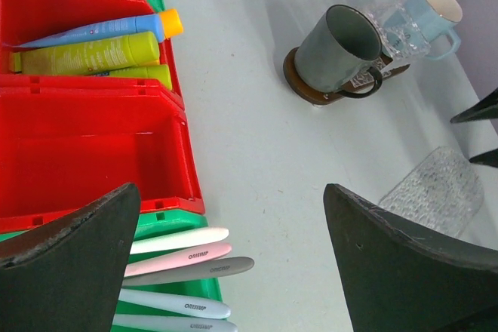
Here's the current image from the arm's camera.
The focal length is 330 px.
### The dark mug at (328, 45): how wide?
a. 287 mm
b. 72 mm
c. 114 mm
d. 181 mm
c. 114 mm

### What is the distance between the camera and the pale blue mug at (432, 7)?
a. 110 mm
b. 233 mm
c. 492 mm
c. 492 mm

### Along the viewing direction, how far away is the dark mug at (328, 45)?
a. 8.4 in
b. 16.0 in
b. 16.0 in

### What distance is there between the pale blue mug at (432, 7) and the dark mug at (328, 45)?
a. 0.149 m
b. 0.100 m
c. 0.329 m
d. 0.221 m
d. 0.221 m

